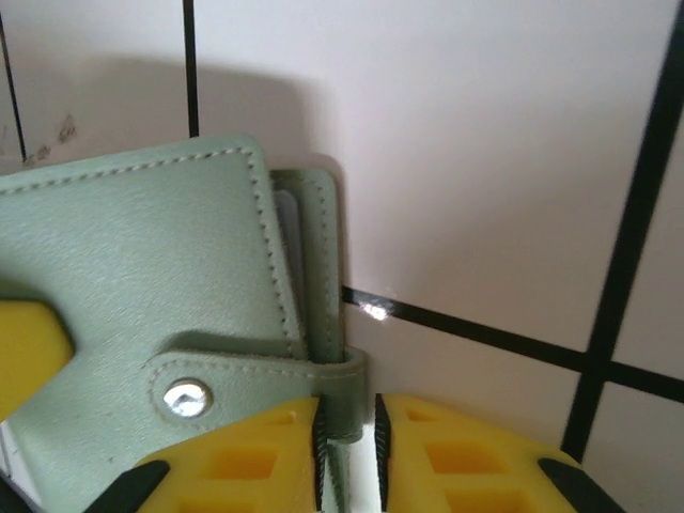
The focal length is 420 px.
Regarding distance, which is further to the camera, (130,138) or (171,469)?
(130,138)

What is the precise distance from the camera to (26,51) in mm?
144

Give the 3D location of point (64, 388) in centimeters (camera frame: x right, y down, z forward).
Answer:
(-6.6, 3.1, 10.0)

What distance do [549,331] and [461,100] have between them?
0.143 ft

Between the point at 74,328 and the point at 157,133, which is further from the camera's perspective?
the point at 157,133

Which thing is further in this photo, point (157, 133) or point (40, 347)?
point (157, 133)

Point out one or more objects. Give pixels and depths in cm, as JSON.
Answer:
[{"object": "strap", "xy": [267, 374], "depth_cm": 9.0}, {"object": "card holder", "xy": [128, 257], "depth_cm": 8.8}, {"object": "shiny snap button", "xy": [185, 398], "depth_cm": 9.4}]

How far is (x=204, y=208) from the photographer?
0.083 m

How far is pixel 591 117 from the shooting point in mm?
64

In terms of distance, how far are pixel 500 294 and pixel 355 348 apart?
0.036 meters

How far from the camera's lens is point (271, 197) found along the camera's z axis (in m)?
0.083

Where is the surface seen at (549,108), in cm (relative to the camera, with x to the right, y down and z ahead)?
(3.3, -2.4, 6.6)

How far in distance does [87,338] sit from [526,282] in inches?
3.72

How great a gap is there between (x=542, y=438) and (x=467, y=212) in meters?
0.046

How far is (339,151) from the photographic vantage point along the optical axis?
89 mm

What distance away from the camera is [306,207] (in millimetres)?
90

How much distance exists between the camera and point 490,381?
3.27 inches

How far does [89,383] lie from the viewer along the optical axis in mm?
99
